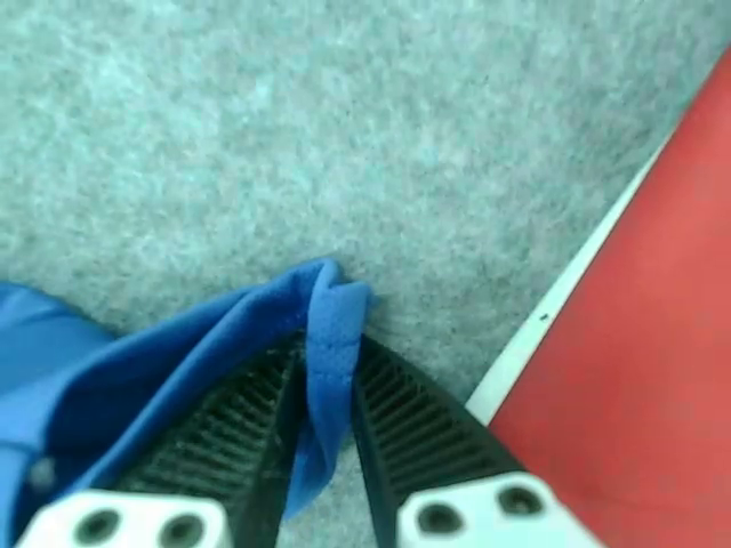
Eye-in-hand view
how far away is the point at (274, 325) from the camera in this shot
Round it.
Answer: 12cm
6cm — is the point at (406, 110) closer than that to the camera? Return a boolean.
Answer: False
i need the depth for the point at (266, 163)
Round it.
Answer: 11cm
